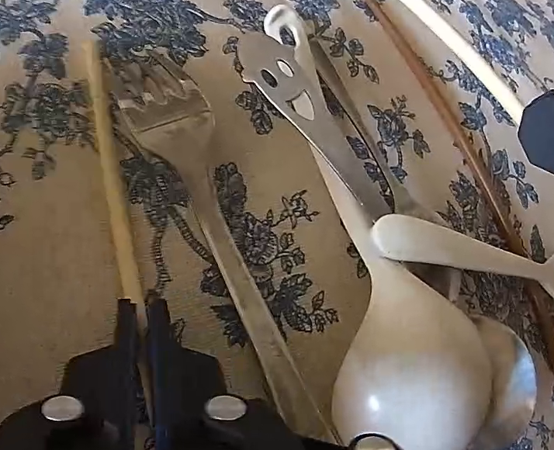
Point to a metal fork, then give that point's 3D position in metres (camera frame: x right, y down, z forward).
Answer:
[183,149], at (-0.031, -0.025, 0.155)

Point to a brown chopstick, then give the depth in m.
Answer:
[472,154], 0.192 m

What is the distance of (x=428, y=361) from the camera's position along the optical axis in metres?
0.12

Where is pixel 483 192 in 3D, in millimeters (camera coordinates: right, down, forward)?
(89, -12, 189)

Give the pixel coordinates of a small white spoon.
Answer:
(500, 257)

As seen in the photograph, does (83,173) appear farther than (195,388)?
Yes

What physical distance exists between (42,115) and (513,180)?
19.7 cm

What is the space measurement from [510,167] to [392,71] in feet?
0.23

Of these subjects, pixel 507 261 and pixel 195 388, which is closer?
pixel 195 388

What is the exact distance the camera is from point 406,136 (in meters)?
0.19

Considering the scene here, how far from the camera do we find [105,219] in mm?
139

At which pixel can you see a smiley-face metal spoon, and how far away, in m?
(286, 78), 0.152 m

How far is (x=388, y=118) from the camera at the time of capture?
187mm

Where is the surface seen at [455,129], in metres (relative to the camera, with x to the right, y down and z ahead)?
(0.079, -0.038, 0.194)

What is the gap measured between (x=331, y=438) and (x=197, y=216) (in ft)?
0.26

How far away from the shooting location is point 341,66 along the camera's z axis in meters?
0.19

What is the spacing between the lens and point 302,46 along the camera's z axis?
0.17 metres

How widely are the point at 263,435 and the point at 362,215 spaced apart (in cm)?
9.1

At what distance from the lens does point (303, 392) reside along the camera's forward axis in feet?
0.45

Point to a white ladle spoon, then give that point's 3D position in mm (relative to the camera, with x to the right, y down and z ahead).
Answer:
(407, 350), at (38, 34, 126)

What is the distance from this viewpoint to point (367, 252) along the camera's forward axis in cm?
14.8

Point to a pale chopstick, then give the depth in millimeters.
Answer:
(112,164), 146 millimeters
